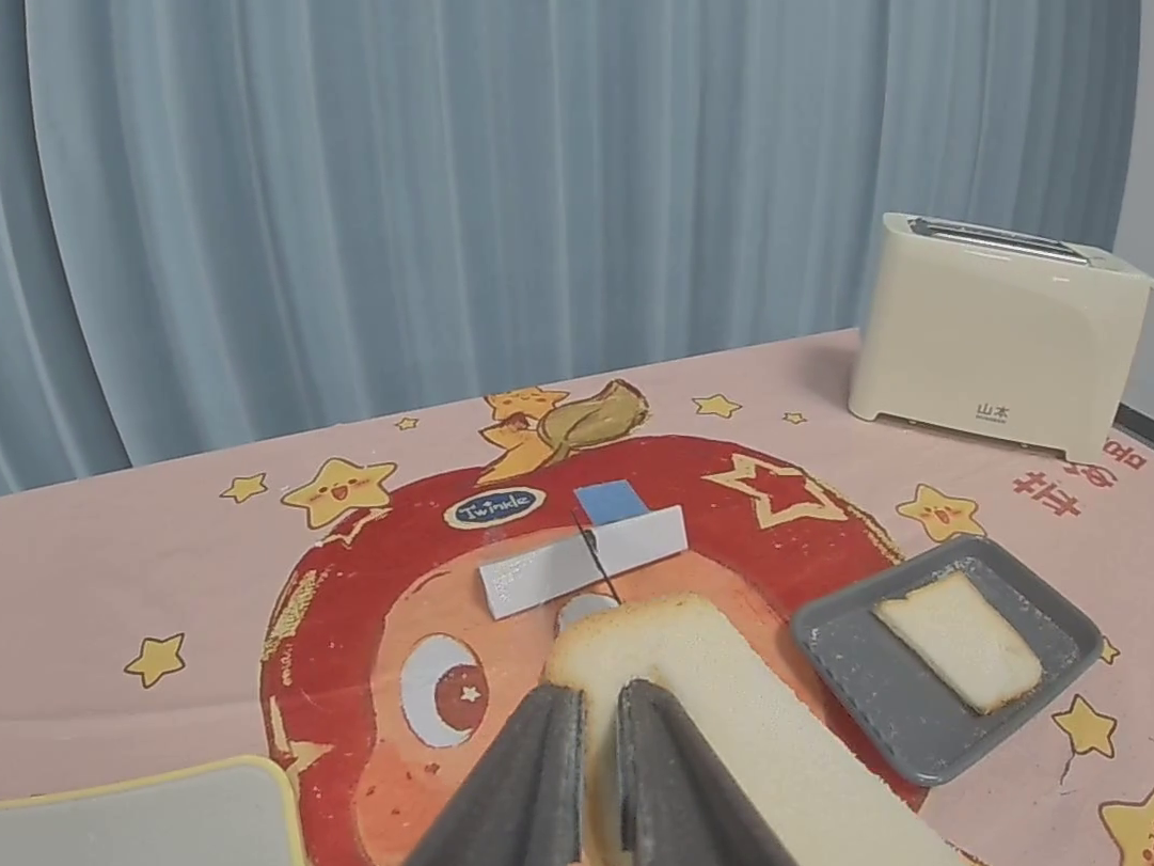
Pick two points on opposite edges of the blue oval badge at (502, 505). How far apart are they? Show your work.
Actual size ≈ 6.7 cm
Edges: (445, 518), (545, 497)
Size in pixels = √((545 - 445)² + (518 - 497)²) = 102 px
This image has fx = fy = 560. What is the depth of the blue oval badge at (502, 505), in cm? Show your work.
Distance from the camera = focal length · actual size / size in pixels = 560 · 6.7 / 102 = 36.8 cm
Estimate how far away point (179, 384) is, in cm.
83.2
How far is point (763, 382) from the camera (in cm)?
51.1
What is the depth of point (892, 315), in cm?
39.7
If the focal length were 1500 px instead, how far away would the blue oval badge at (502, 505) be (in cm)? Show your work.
Distance from the camera = focal length · actual size / size in pixels = 1500 · 6.7 / 102 = 98.5 cm
